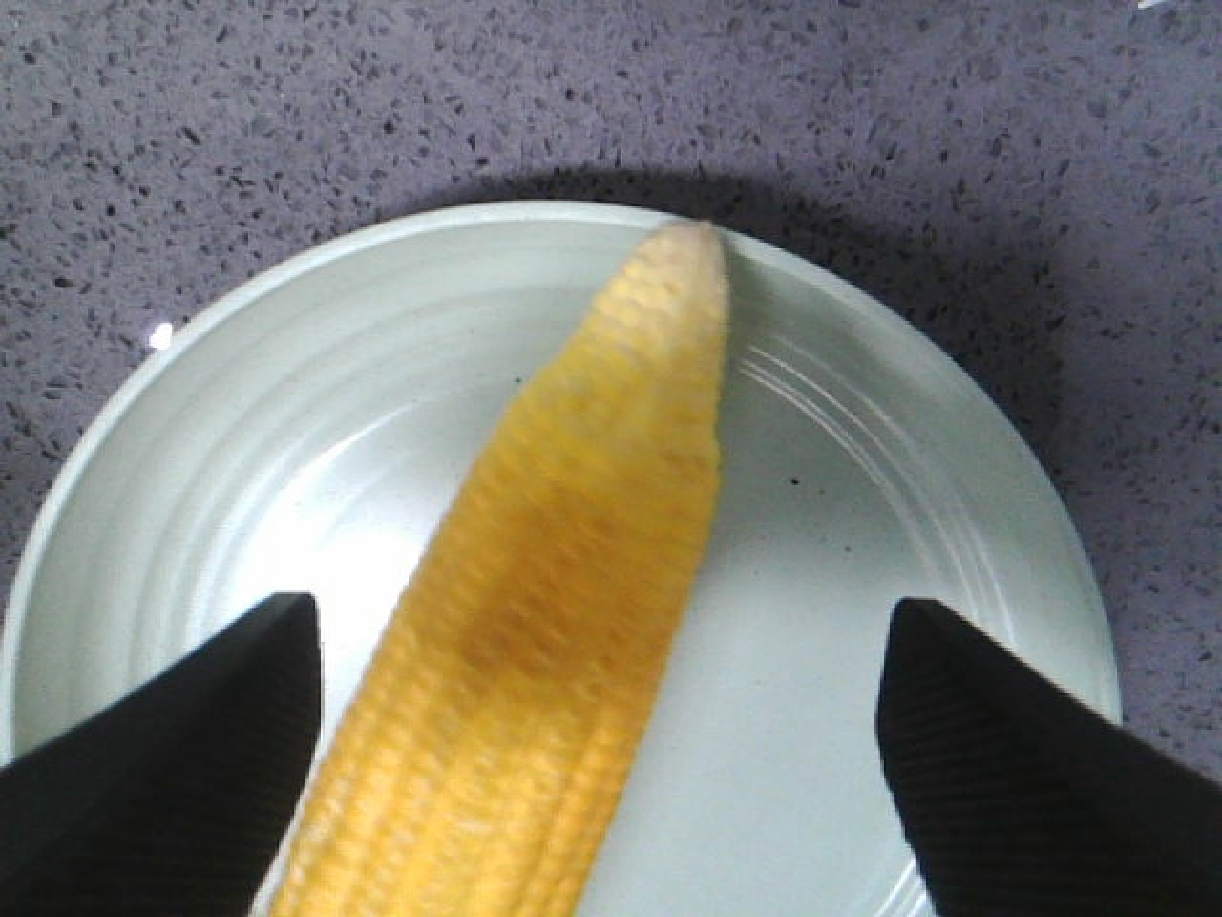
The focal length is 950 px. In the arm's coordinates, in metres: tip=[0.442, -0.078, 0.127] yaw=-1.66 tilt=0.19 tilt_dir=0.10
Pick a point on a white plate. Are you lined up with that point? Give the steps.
White plate: pixel (291, 449)
Going straight down, the gripper lands at: (615, 615)
Offset right in the image ≈ -0.061 m
Offset up in the image ≈ 0.014 m
Image right, in the arm's axes = (cos(yaw), sin(yaw)) = (cos(-1.66), sin(-1.66)) = (-0.089, -0.996)
Image up, in the arm's axes = (-sin(yaw), cos(yaw)) = (0.996, -0.089)
Move = offset right * image right + offset up * image up = -0.061 * (-0.089, -0.996) + 0.014 * (0.996, -0.089) = (0.019, 0.060) m
Target = tip + move = (0.442, -0.078) + (0.019, 0.060) = (0.461, -0.018) m
Distance to move = sqrt(0.019^2 + 0.060^2) = 0.063 m
Lined up (within 0.02 m)? 0.063 >= 0.02, so no
